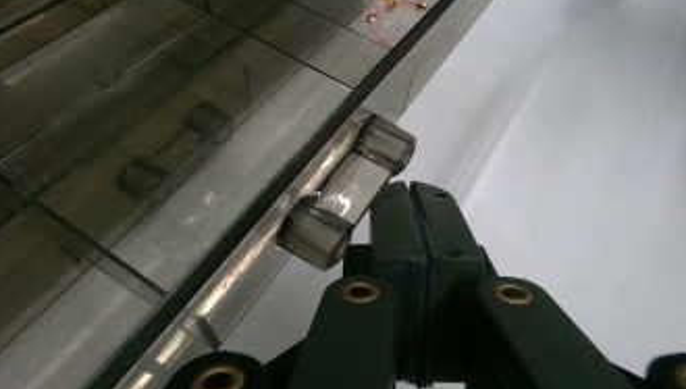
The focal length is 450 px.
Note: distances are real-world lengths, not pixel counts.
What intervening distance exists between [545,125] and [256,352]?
14.2 cm

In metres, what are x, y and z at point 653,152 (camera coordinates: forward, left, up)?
(0.178, -0.128, 0.017)

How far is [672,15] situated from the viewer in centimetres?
22.9

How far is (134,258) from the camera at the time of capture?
0.13 m

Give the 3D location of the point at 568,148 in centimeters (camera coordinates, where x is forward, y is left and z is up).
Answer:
(17.5, -9.0, 1.8)

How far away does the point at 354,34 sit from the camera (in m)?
0.20

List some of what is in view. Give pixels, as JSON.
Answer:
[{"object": "clear bar handle", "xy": [346, 196]}]

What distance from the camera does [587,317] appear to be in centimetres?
14.0

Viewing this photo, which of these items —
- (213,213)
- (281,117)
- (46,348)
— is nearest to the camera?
(46,348)

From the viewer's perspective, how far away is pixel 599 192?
0.543ft

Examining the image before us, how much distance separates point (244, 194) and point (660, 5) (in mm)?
242

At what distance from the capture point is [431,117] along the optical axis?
177 millimetres

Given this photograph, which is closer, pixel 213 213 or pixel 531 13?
pixel 213 213

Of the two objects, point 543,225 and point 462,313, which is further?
point 543,225

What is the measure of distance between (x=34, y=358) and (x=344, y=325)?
10.2 cm

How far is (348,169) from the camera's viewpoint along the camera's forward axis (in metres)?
0.09

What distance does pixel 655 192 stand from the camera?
168mm
